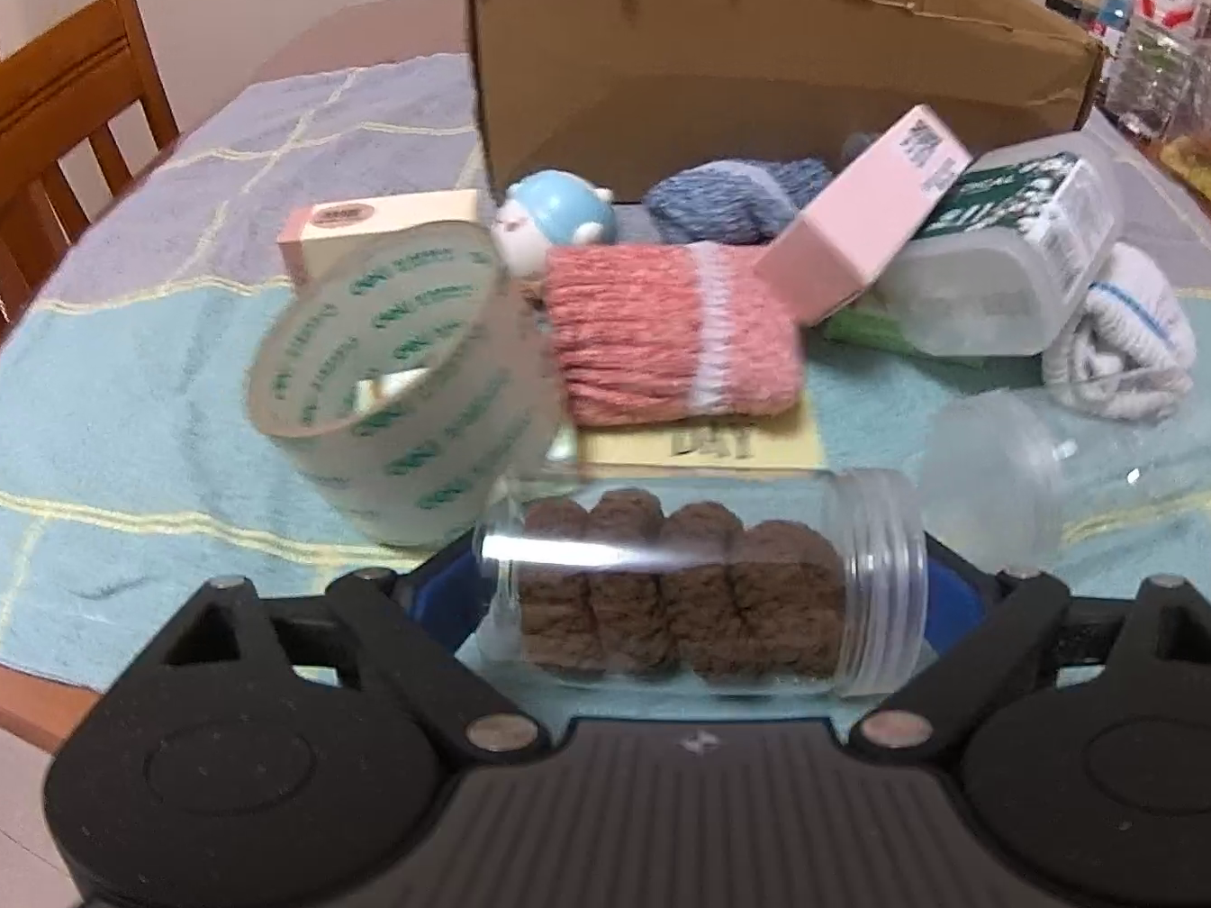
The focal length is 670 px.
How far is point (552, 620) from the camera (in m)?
0.118
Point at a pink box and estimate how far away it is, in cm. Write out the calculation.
Pixel: (870, 213)
Edge pixels: (832, 181), (898, 252)
Apparent size = sqrt((898 - 832)^2 + (252 - 181)^2) = 97 px
Real size ≈ 2.9 cm
Distance = focal length * real size / apparent size = 670 * 2.9 / 97 = 20.0 cm
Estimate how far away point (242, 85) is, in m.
0.469
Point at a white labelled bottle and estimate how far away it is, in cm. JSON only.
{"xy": [1005, 249], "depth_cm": 17.3}
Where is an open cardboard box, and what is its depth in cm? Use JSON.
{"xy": [762, 68], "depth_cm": 25.9}
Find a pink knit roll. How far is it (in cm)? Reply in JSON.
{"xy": [672, 334], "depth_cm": 19.8}
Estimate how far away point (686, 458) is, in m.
0.205
